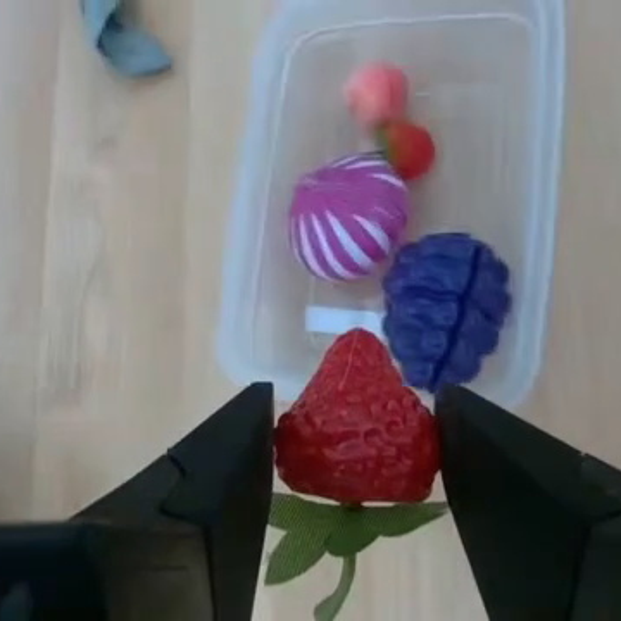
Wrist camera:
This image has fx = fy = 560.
To make 'the red strawberry near (x=357, y=442) is ___ the camera than the magenta striped ball' true, which would you put in the blank, farther from or closer to? -> closer to
To make the red strawberry near (x=357, y=442) as far from the camera as the magenta striped ball, which way would the red strawberry near (x=357, y=442) need to move, away from the camera or toward the camera? -> away from the camera
